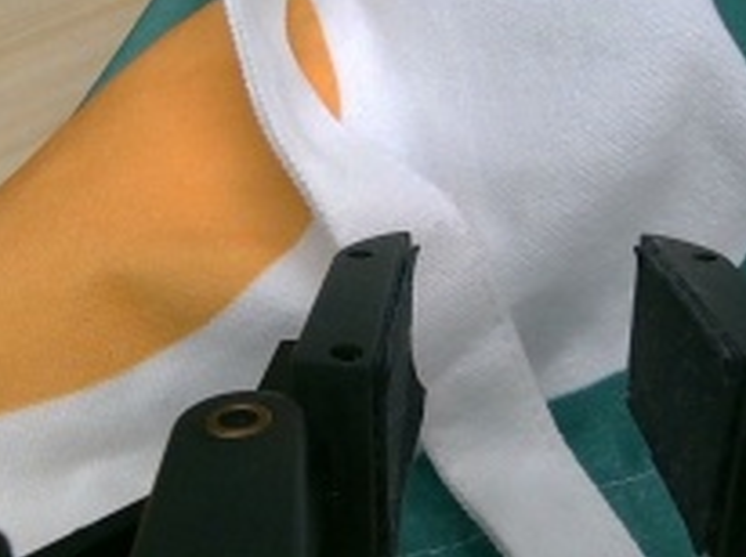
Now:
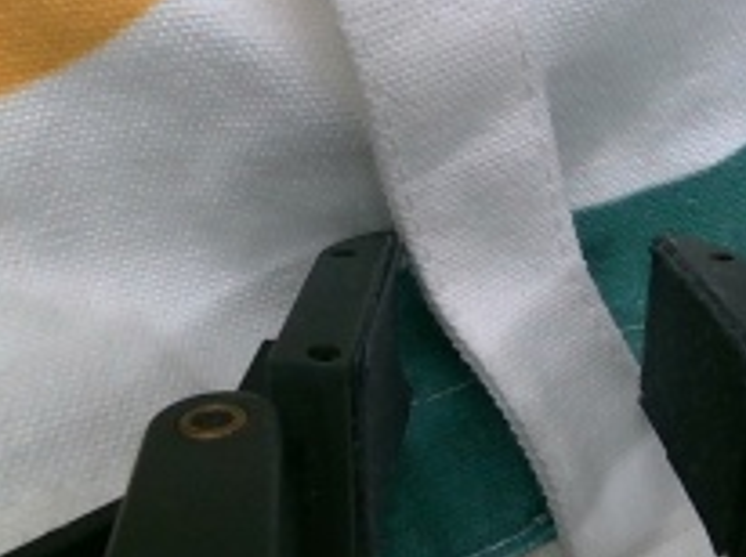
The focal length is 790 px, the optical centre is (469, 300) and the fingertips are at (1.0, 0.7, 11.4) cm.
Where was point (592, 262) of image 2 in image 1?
[569, 434]
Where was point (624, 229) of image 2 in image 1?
[598, 409]
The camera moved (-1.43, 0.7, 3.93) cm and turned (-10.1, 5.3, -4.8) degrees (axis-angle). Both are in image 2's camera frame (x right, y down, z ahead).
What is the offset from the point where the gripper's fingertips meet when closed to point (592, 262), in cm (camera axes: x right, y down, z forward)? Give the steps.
Same point in image 1: (569, 434)
Lens distortion: small
Without the rotation = (569, 434) rotated by (10.1, -5.3, 4.8) degrees = (489, 298)
Shift in x = 489 - 592 = -103 px
Pixels from centre = 489 - 469 = 20 px
Depth = (focal length · move right - pixels from centre · move ahead) / shift = (790 · (-1.43) - 20 · 3.93) / (-103) = (-1129.7 - 78.6) / (-103) = -1208.3 / (-103) = 11.7 cm
Right of the camera = (x - centre x) · depth / focal length = (592 - 469) · 11.7 / 790 = 1.8 cm
Down from the camera = (y - centre y) · depth / focal length = (262 - 300) · 11.7 / 790 = -0.6 cm
From the fingertips = (right, down, depth) - fingertips = (1.8, -0.6, 11.7) - (1.0, 0.7, 11.4) = (0.8, -1.3, 0.3) cm
Between the fingers? maybe
